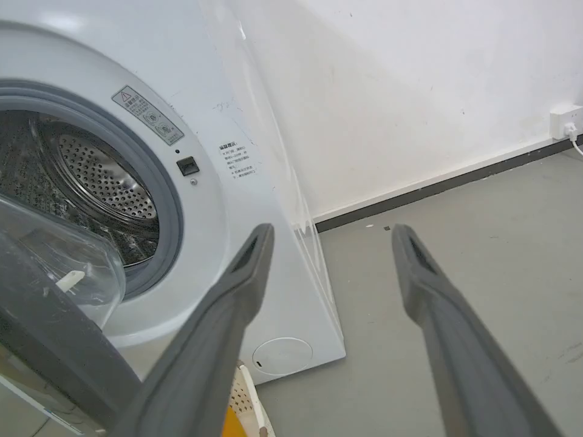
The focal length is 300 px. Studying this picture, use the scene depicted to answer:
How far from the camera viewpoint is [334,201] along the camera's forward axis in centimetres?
99.4

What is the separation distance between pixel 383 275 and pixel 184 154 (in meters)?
0.582

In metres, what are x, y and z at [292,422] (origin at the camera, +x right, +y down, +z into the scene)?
(0.001, 0.379, 0.552)

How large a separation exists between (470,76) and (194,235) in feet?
2.863

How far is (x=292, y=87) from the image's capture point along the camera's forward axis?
0.826 metres

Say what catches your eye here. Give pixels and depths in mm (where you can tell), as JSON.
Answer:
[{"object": "washing machine", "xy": [232, 201], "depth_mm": 415}, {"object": "drum", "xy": [91, 175]}]

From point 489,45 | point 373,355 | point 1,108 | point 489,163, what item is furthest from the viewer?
point 489,163

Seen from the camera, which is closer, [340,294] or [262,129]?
[262,129]

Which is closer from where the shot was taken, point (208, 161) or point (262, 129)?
point (208, 161)

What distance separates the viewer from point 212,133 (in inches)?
14.59

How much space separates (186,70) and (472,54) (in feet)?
2.714

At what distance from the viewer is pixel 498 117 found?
2.837 feet

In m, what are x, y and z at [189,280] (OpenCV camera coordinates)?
(-0.162, 0.099, 0.499)

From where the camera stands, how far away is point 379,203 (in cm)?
99.2

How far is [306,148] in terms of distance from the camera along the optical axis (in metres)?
0.907

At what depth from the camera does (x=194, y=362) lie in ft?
0.215

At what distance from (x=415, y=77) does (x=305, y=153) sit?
0.384 m

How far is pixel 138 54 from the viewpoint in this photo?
1.086 feet
